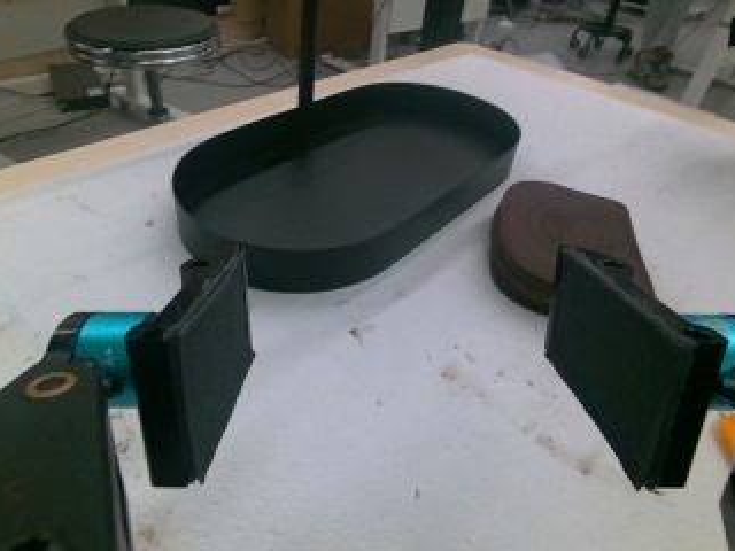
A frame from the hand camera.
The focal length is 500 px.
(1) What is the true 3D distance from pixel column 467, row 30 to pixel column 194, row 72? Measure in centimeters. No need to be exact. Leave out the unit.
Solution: 142
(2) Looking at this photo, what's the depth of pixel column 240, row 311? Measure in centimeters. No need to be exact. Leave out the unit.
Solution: 11
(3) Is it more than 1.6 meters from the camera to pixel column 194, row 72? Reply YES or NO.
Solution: YES
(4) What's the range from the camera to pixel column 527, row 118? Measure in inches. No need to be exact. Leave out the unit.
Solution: 20
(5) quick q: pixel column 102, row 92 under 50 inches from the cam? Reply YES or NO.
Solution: NO
